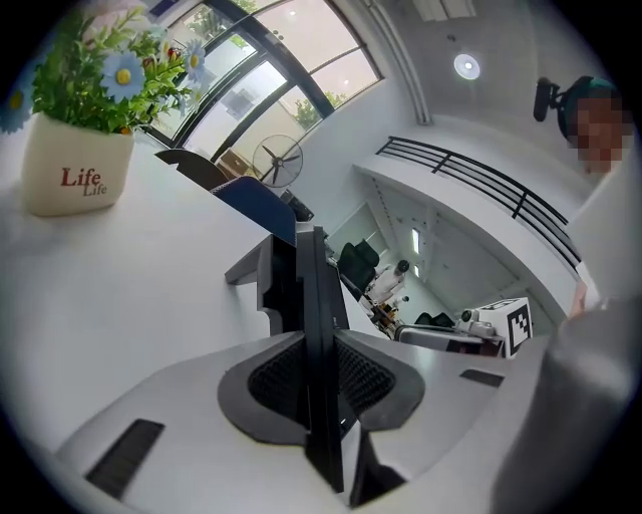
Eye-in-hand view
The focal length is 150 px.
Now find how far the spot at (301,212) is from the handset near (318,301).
Best guess: 2.68m.
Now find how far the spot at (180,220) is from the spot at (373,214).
Best guess: 4.89m.
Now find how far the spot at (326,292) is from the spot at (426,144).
Best guess: 4.08m.
